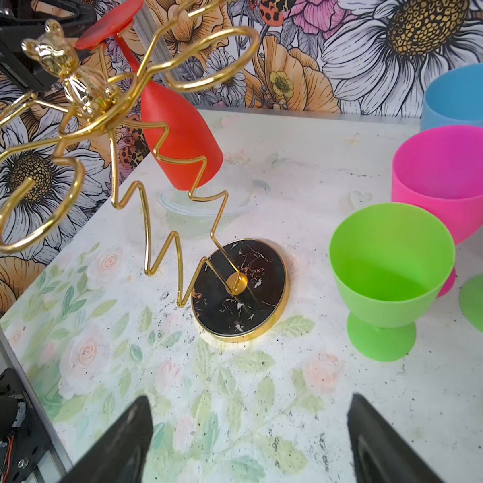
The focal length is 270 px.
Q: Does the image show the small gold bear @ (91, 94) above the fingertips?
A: Yes.
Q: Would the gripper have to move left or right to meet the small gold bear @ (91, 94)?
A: Left.
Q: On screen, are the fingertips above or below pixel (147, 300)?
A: Below.
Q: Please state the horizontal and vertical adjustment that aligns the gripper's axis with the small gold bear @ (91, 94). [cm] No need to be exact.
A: 10 cm left / 10 cm up.
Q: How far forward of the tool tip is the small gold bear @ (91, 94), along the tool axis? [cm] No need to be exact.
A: 15 cm.
